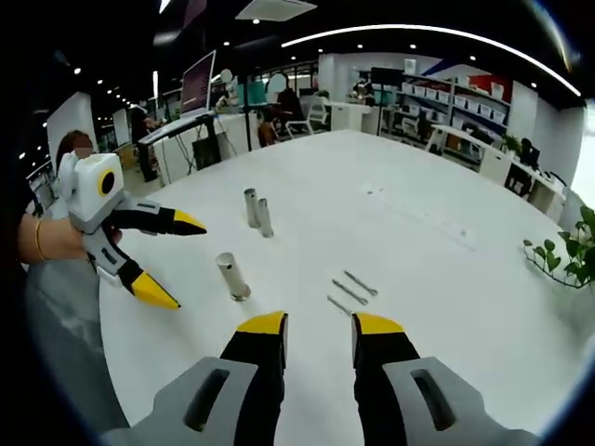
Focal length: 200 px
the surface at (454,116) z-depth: 124 inches.
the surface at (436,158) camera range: 27 inches.
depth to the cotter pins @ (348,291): 9 inches.
